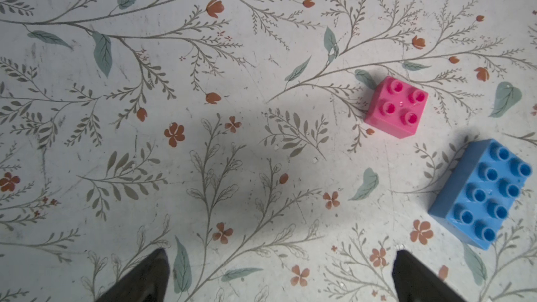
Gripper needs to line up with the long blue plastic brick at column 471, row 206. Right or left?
right
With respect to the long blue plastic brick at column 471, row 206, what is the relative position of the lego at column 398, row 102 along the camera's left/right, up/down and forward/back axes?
left 1.7 inches / up 2.6 inches / forward 0.4 inches
